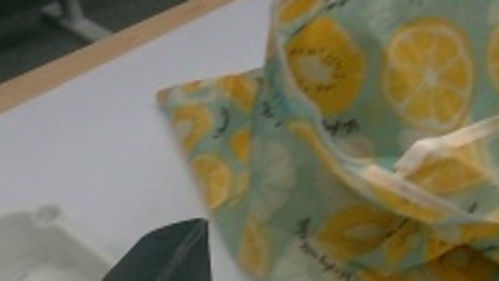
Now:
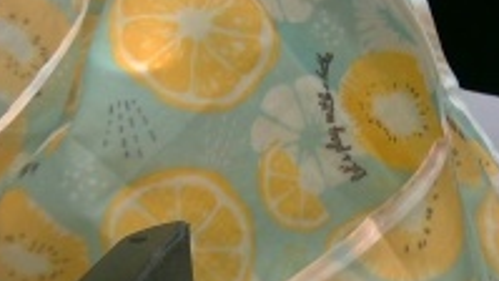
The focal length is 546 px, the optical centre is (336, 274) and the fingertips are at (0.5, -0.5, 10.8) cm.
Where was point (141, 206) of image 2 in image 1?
[411, 42]
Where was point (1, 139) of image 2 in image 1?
out of view
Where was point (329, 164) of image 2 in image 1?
out of view
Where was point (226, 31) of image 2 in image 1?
out of view
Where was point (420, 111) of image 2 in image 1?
out of view
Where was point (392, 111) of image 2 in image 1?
out of view
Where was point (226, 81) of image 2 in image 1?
out of view
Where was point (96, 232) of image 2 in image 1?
[380, 50]
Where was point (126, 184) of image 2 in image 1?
[405, 22]
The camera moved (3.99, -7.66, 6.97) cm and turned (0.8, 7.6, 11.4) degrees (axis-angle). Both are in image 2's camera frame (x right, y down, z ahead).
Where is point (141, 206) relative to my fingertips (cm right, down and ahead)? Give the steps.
In image 1: (411, 42)
Lens distortion: small
Without the rotation = (411, 42) rotated by (-0.8, -7.6, -11.4) degrees = (292, 49)
Disparity in y = 49 − 206 = -157 px
Pixels from centre = 49 − 274 = -225 px
Depth = (focal length × move down − pixels from centre × move ahead) / disparity = (546 × (-7.66) − (-225) × 6.97) / (-157) = (-4182.36 − (-1568.25)) / (-157) = -2614.11 / (-157) = 16.7 cm
Right of the camera = (x − centre x) × depth / focal length = (141 − 336) × 16.7 / 546 = -6.0 cm
Down from the camera = (y − centre y) × depth / focal length = (206 − 274) × 16.7 / 546 = -2.1 cm
Offset = (right, down, depth) − fingertips = (-6.0, -2.1, 16.7) − (0.5, -0.5, 10.8) = (-6.5, -1.6, 5.9) cm
Between the fingers? no
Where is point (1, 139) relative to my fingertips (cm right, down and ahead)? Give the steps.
In image 1: out of view, so can't triangulate
Estimated depth ≈ 15.6 cm
Right of the camera = (x − centre x) × depth / focal length = (1 − 336) × 15.6 / 546 = -9.6 cm
Down from the camera = (y − centre y) × depth / focal length = (139 − 274) × 15.6 / 546 = -3.9 cm
Offset = (right, down, depth) − fingertips = (-9.6, -3.9, 15.6) − (0.5, -0.5, 10.8) = (-10.1, -3.4, 4.8) cm
Between the fingers? no
